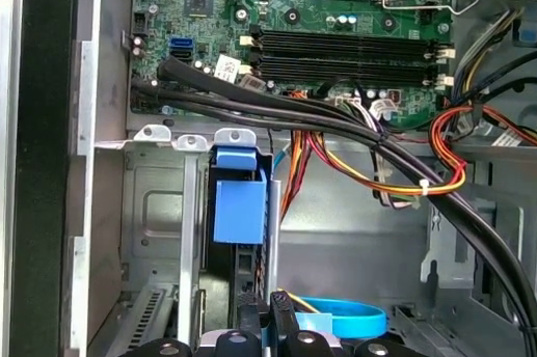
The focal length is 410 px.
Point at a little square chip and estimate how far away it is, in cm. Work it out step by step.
Pixel: (197, 4)
Edges: (185, 2), (213, 2)
Apparent span = 213 - 185 = 28 px
Physical span ≈ 2.1 cm
Depth = focal length × physical span / apparent span = 410 × 2.1 / 28 = 30.8 cm
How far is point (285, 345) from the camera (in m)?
0.111
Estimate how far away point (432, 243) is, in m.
0.275
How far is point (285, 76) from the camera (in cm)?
30.3
